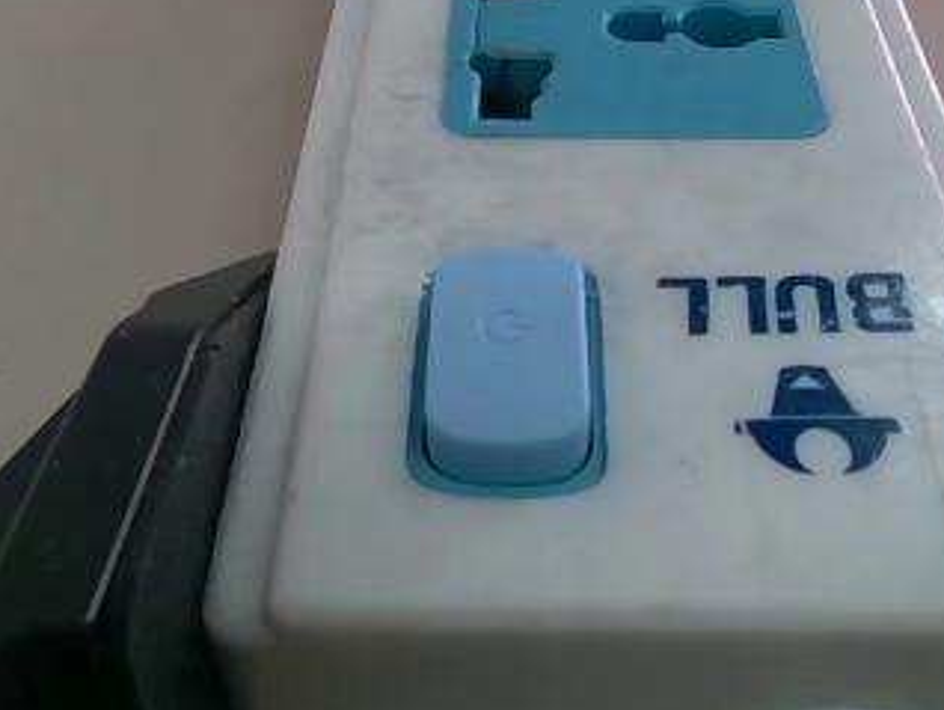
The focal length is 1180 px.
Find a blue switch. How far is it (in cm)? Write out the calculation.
Pixel: (509, 414)
Edges: (417, 371), (598, 371)
Span in the image = 598 - 417 = 181 px
Physical span: about 1.2 cm
Distance from the camera = focal length * physical span / span in the image = 1180 * 1.2 / 181 = 7.8 cm
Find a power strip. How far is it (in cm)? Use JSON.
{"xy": [663, 497], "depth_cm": 7.4}
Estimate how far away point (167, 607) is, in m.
0.065
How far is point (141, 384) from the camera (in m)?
0.075
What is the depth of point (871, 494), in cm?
7.3
